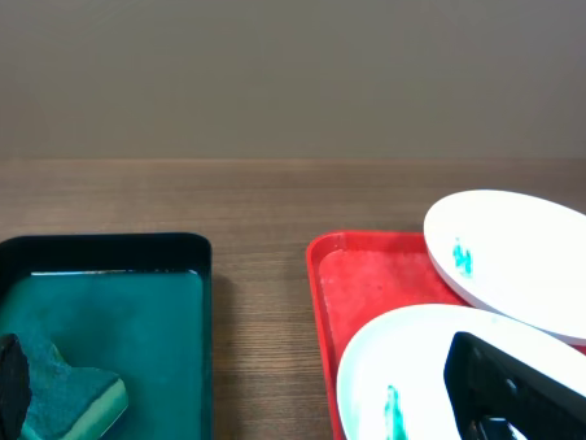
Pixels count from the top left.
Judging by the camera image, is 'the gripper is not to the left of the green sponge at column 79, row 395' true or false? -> True.
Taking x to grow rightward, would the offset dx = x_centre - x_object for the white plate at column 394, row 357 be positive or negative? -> Negative.
